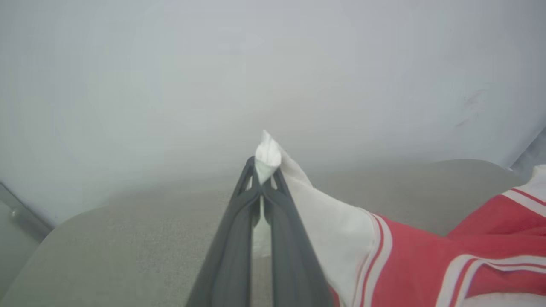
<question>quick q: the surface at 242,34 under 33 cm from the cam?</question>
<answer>No.</answer>
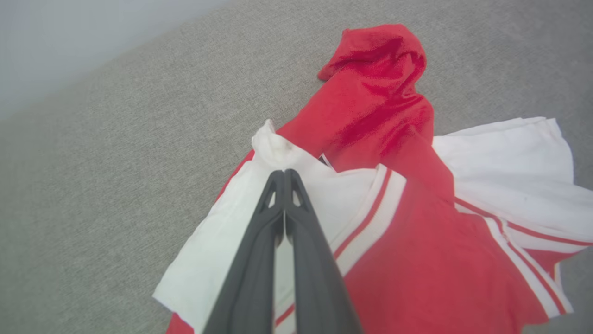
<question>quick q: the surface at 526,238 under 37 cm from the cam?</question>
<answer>Yes.</answer>
